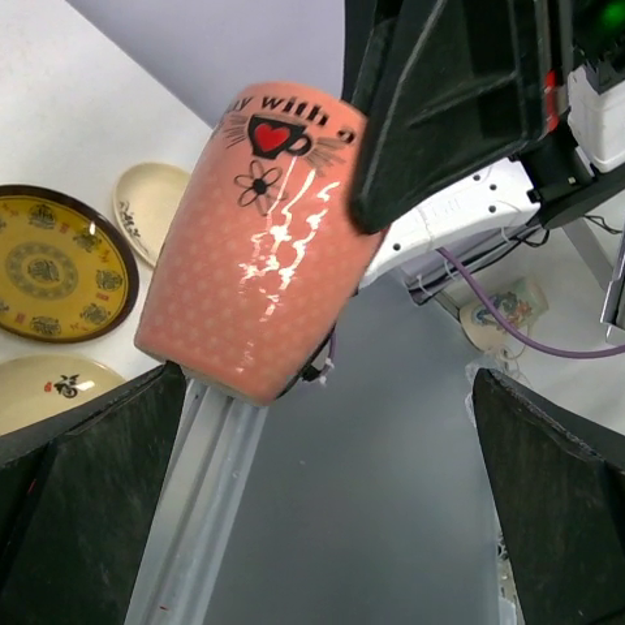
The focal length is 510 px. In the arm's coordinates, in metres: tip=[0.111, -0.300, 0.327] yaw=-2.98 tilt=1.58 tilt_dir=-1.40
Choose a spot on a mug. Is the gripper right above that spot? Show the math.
Mug: at (266, 254)
Spot straight below the gripper: (10, 567)
Error right in the image ≈ -0.033 m (measured parallel to the ground, though from here the point appears right of the landing spot)
Error up in the image ≈ 0.019 m
Image right, in the arm's axes = (cos(yaw), sin(yaw)) = (cos(-2.98), sin(-2.98)) = (-0.987, -0.161)
Image up, in the arm's axes = (-sin(yaw), cos(yaw)) = (0.161, -0.987)
Move = error right × image right + error up × image up = -0.033 × (-0.987, -0.161) + 0.019 × (0.161, -0.987) = (0.036, -0.013) m
New position = tip + move = (0.111, -0.300) + (0.036, -0.013) = (0.147, -0.313) m
Length of the move = √(0.036² + (-0.013)²) = 0.038 m
Lined up (within 0.02 m)? 0.038 ≥ 0.02, so no
